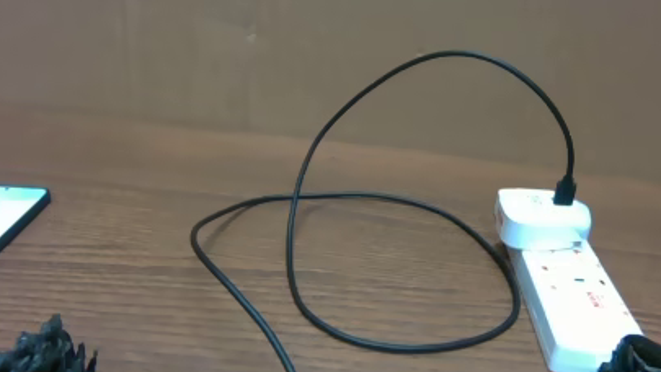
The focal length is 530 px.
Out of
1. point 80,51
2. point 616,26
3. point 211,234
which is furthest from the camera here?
point 80,51

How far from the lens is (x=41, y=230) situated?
1.459ft

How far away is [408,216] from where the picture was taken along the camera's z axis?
1.612 ft

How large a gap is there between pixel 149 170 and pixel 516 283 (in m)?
0.367

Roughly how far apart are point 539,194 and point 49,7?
568 mm

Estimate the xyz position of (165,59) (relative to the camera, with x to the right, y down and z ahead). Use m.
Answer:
(-0.191, -0.148, 0.620)

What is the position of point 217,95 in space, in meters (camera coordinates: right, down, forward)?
(-0.132, -0.108, 0.632)

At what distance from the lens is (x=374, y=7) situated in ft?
1.839

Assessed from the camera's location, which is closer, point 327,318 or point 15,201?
point 327,318

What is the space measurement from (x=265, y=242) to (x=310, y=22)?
0.870ft

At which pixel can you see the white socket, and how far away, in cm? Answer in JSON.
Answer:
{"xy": [575, 281], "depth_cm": 37.3}

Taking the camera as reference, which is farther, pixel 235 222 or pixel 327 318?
pixel 235 222

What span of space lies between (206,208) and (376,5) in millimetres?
277

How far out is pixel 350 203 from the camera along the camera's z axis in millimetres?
508

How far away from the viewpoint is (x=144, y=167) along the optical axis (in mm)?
552

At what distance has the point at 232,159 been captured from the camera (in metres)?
0.577

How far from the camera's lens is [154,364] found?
1.076 feet

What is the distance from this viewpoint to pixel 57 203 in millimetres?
481
